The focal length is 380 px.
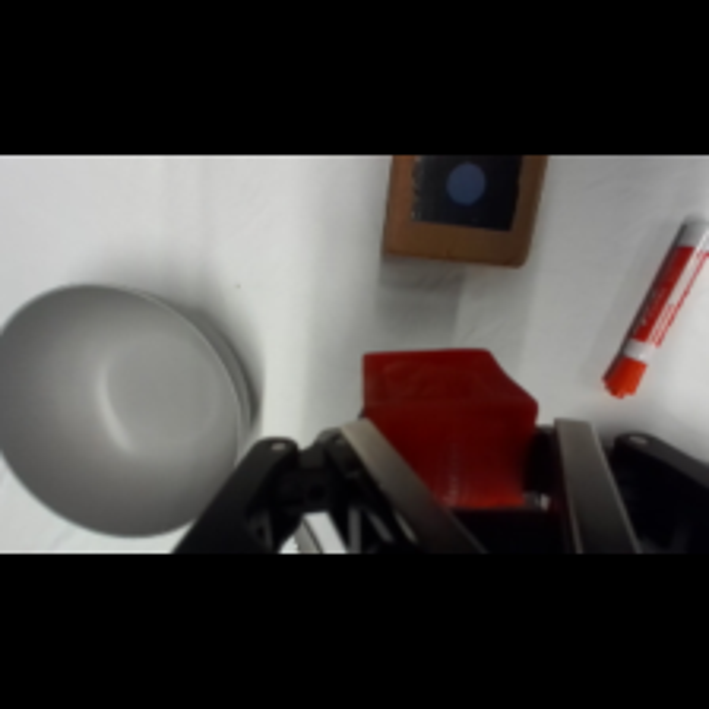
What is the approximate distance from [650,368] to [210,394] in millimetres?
330

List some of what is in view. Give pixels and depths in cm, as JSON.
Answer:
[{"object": "red cube", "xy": [447, 419], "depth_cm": 12.0}, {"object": "red marker", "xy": [656, 311], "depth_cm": 25.4}, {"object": "silver metal bowl", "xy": [115, 403], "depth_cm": 31.1}]

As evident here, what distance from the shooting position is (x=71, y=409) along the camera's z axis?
0.299 metres

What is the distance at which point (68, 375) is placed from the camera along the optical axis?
11.51 inches

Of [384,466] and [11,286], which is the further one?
[11,286]

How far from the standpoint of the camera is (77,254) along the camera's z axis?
292 mm

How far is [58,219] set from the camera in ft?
0.944

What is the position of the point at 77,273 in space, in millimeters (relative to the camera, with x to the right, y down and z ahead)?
(-214, -66, 295)

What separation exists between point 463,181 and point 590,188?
0.098 metres

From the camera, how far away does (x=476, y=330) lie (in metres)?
0.280

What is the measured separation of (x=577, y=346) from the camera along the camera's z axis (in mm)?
276

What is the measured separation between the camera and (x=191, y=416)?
1.018ft

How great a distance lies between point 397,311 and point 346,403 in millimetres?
81

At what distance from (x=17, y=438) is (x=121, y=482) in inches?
2.99

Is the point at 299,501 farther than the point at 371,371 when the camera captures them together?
No

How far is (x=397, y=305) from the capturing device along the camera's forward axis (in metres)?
0.280

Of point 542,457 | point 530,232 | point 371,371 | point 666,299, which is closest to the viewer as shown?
point 542,457

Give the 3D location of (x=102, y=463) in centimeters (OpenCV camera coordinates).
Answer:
(-20.3, 8.4, 30.7)
